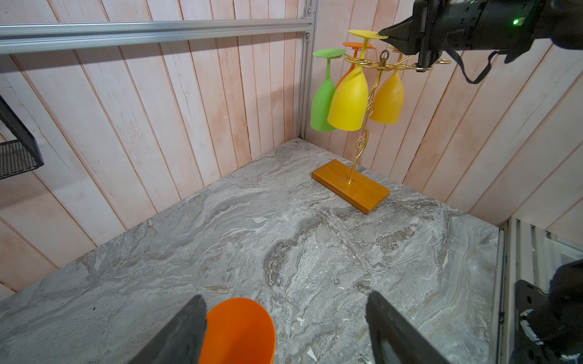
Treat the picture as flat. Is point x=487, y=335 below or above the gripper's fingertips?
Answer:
In the picture, point x=487, y=335 is below the gripper's fingertips.
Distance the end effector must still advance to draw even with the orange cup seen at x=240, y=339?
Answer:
To be level with the orange cup seen at x=240, y=339, the gripper must still advance 3.5 in.
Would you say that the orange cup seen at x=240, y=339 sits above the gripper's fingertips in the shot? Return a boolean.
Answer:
False.
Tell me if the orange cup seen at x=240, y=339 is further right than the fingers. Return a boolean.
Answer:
False
